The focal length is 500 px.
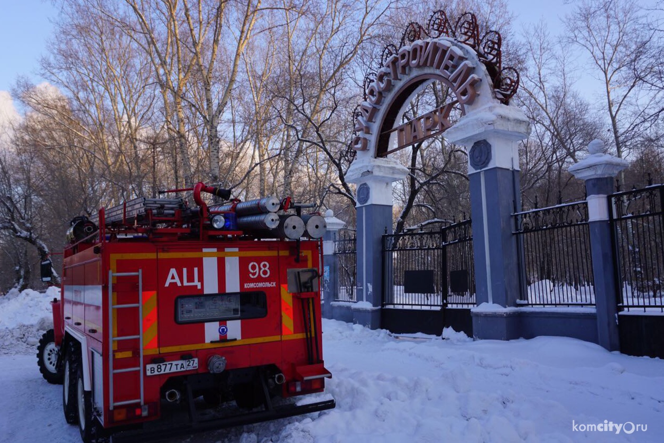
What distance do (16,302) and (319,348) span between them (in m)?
17.2

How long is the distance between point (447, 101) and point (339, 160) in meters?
5.52

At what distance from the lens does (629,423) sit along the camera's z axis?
16.8 feet

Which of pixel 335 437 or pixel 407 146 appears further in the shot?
pixel 407 146

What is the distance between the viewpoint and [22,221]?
82.0 ft

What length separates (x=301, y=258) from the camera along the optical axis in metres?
5.95

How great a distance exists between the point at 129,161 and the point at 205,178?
481 centimetres

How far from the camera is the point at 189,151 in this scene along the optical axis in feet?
84.1

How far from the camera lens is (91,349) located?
5387mm

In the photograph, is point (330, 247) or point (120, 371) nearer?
point (120, 371)

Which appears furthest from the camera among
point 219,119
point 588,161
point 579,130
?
point 579,130

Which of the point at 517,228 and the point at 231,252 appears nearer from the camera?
the point at 231,252

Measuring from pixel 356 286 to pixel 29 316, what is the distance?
11389 millimetres

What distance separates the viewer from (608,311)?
7.56 m

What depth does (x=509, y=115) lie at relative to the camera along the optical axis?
941 cm

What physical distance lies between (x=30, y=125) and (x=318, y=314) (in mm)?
30969

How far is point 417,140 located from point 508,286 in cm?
431

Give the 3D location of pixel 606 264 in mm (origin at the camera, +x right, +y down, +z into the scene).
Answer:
(4208, 653, 7633)

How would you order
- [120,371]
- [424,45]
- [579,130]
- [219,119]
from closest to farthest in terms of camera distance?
[120,371] → [424,45] → [219,119] → [579,130]

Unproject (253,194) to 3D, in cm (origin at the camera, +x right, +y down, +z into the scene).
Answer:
(-510, -177, 3231)

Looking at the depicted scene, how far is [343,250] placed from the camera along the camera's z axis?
14.4 m

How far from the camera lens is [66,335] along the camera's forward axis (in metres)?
7.35

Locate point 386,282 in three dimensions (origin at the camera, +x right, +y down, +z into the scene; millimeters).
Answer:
(1372, 1531, 12469)
